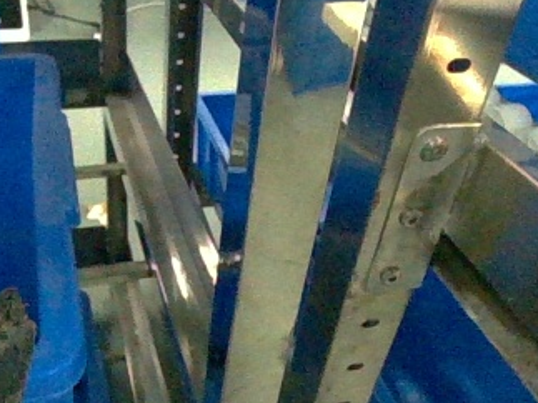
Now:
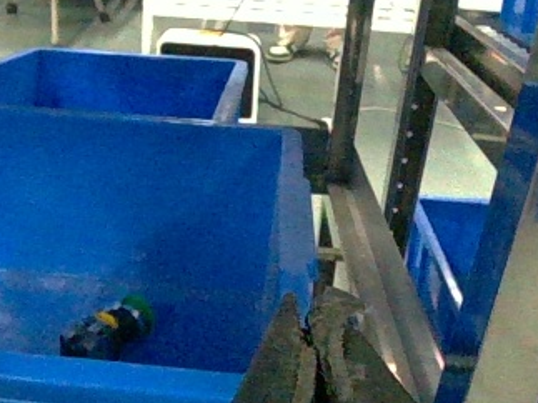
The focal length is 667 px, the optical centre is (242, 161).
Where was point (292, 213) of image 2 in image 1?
[48, 155]
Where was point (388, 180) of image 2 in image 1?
[166, 83]
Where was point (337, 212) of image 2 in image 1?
[117, 124]
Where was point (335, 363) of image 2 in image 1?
on the gripper
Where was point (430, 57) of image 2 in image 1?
out of view
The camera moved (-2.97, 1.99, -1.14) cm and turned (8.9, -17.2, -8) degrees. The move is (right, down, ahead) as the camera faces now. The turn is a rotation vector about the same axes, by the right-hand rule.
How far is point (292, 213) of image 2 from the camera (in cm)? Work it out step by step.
Match in image 1: (48, 155)
Lens distortion: small
Without the rotation = (48, 155) rotated by (-8.9, 17.2, 8) degrees = (248, 245)
Disparity in x = 248 − 292 = -44 px
Pixels from centre = 248 − 242 = 6 px
Depth = (focal length × move right − pixels from centre × move ahead) ÷ disparity = (667 × (-2.97) − 6 × (-1.14)) ÷ (-44) = (-1980.99 − (-6.84)) ÷ (-44) = -1974.15 ÷ (-44) = 44.9 cm
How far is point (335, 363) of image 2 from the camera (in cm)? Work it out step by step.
Match in image 1: it moves with the camera, so can't triangulate
Depth by eye ≈ 8.0 cm
